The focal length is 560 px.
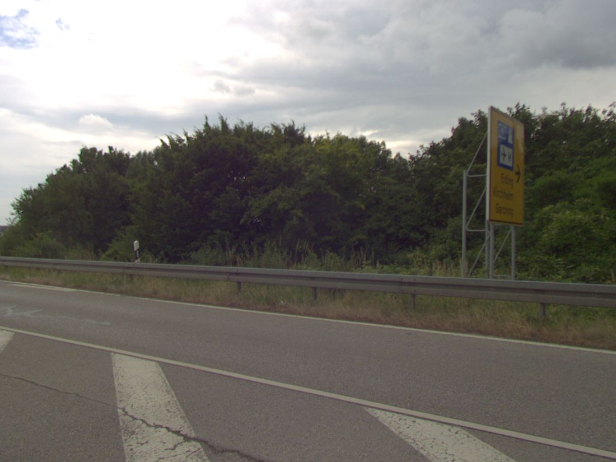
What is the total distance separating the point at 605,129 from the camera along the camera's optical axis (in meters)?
21.2

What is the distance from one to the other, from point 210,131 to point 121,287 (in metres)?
11.9

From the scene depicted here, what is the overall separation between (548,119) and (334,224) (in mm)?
8693

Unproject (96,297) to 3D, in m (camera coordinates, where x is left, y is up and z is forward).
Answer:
(5.08, -1.55, 12.86)

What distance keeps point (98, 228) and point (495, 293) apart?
29.9m

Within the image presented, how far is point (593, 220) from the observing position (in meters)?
16.7

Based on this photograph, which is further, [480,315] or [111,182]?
[111,182]

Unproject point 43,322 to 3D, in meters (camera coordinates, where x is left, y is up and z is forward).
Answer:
(4.51, -1.53, 9.04)

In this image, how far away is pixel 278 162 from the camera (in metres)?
21.3

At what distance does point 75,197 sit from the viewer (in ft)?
99.8

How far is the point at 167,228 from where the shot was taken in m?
21.2

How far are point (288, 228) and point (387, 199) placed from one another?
12.5 feet

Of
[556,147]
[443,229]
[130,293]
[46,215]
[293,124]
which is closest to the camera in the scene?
[130,293]

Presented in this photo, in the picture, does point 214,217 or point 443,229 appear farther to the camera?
point 214,217

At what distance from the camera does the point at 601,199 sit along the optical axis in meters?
17.5

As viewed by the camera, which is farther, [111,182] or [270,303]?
[111,182]

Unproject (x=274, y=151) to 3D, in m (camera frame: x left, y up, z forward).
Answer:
(1.47, 3.26, 23.51)

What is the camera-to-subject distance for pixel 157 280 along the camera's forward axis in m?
13.5

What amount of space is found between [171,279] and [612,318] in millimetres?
9268

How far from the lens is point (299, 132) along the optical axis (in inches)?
1101

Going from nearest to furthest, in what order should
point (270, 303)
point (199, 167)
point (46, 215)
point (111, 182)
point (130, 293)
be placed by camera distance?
point (270, 303) → point (130, 293) → point (199, 167) → point (46, 215) → point (111, 182)

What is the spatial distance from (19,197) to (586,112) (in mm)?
27033

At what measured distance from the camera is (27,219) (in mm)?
29446
